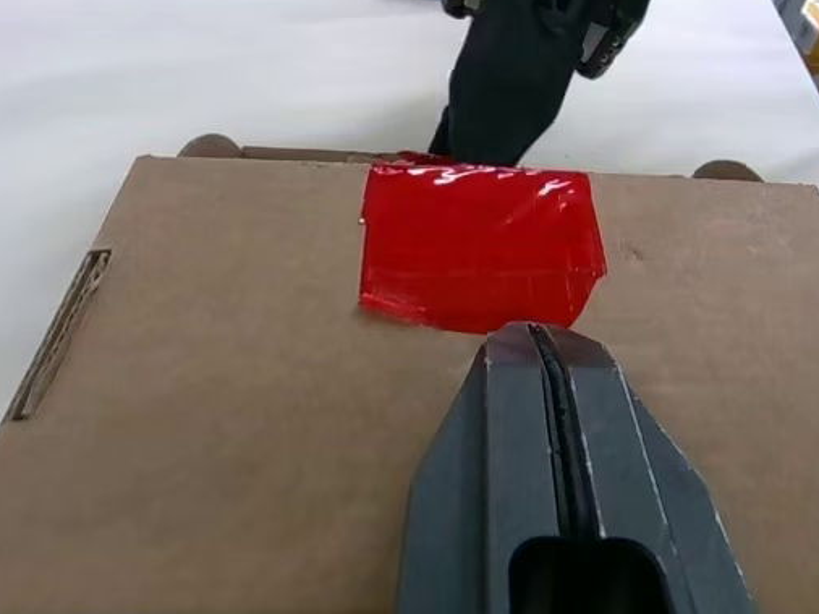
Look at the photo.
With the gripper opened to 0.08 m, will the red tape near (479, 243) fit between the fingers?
yes
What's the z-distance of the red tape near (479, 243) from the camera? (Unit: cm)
11.9 cm
